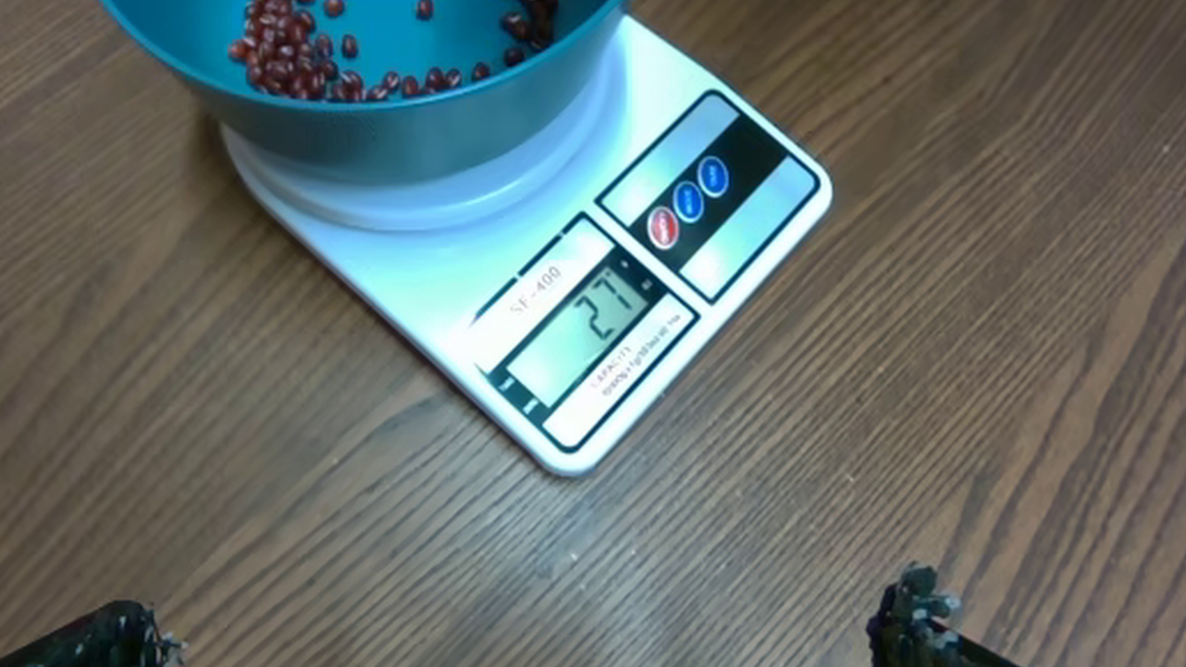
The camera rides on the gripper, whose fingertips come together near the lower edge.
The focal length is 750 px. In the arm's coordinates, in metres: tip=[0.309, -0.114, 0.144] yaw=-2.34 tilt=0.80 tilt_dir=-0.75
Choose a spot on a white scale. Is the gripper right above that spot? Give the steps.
White scale: pixel (559, 265)
Going straight down, the gripper lands at: (532, 647)
Offset right in the image: about 0.009 m
Offset up in the image: about 0.124 m
Image right, in the arm's axes = (cos(yaw), sin(yaw)) = (cos(-2.34), sin(-2.34)) = (-0.696, -0.718)
Image up, in the arm's axes = (-sin(yaw), cos(yaw)) = (0.718, -0.696)
Move = offset right * image right + offset up * image up = 0.009 * (-0.696, -0.718) + 0.124 * (0.718, -0.696) = (0.083, -0.093) m
Goal = tip + move = (0.309, -0.114) + (0.083, -0.093) = (0.392, -0.207) m
Distance to move = sqrt(0.083^2 + (-0.093)^2) = 0.125 m
Lined up (within 0.02 m)? 0.125 >= 0.02, so no
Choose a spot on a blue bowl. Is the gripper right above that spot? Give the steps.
Blue bowl: pixel (401, 139)
Going straight down, the gripper lands at: (532, 647)
Offset right in the image: about -0.035 m
Offset up in the image: about 0.129 m
Image right, in the arm's axes = (cos(yaw), sin(yaw)) = (cos(-2.34), sin(-2.34)) = (-0.696, -0.718)
Image up, in the arm's axes = (-sin(yaw), cos(yaw)) = (0.718, -0.696)
Move = offset right * image right + offset up * image up = -0.035 * (-0.696, -0.718) + 0.129 * (0.718, -0.696) = (0.117, -0.065) m
Goal = tip + move = (0.309, -0.114) + (0.117, -0.065) = (0.426, -0.179) m
Distance to move = sqrt(0.117^2 + (-0.065)^2) = 0.134 m
Lined up (within 0.02 m)? 0.134 >= 0.02, so no
